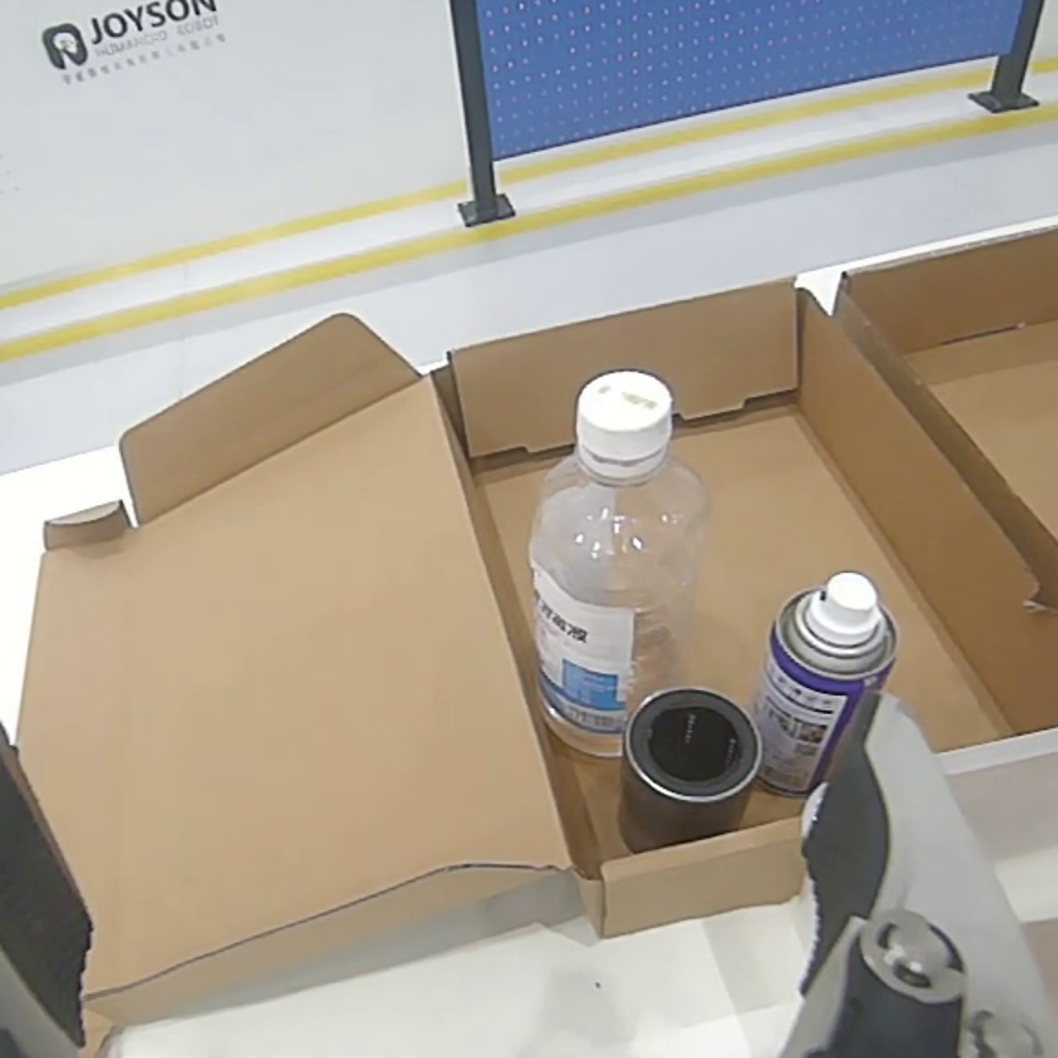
Question: Not the length, the width: how wide is the black cylinder?
Answer: 4.8 cm

Question: Tell me the distance between the camera and the cardboard box.
Answer: 32.7 cm

Question: How far away from the viewer does the black cylinder sit?
Answer: 34.4 cm

